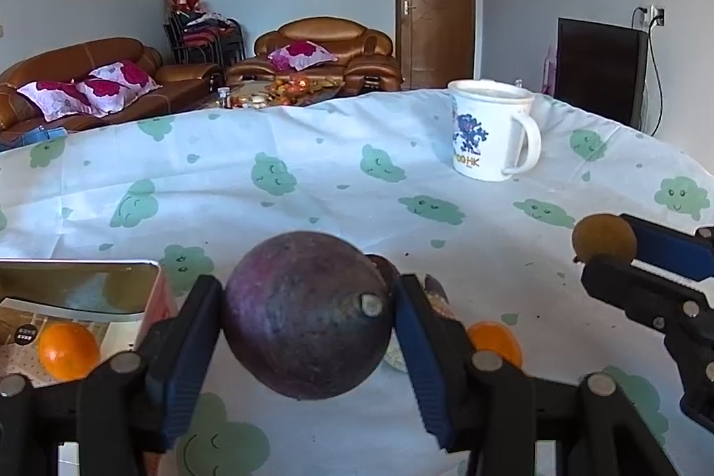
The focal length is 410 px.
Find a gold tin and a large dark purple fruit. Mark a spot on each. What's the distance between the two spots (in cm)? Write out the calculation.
Gold tin: pixel (67, 278), depth ≈ 21.9 cm
Large dark purple fruit: pixel (308, 315), depth ≈ 9.5 cm
Gap across the image ≈ 15.5 cm
Depth gap = 21.9 - 9.5 = 12.4 cm
Total distance = √(gap across the image² + depth gap²) = √(15.5² + 12.4²) = 19.8 cm
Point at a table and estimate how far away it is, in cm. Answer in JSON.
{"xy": [318, 153], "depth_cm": 45.0}
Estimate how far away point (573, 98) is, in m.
1.58
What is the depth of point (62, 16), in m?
2.68
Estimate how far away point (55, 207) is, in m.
0.35
